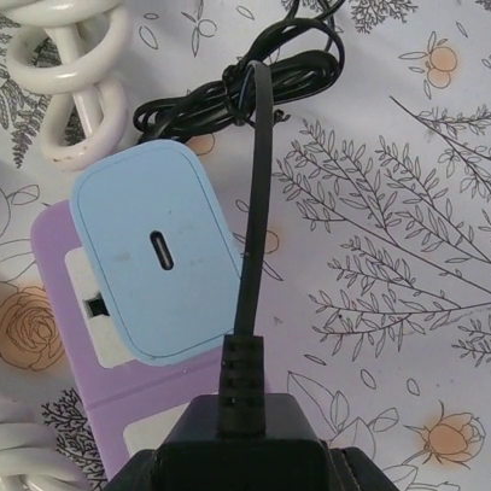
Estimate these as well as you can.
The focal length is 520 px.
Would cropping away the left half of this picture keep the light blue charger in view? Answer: No.
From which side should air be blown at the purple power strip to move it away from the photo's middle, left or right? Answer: Right.
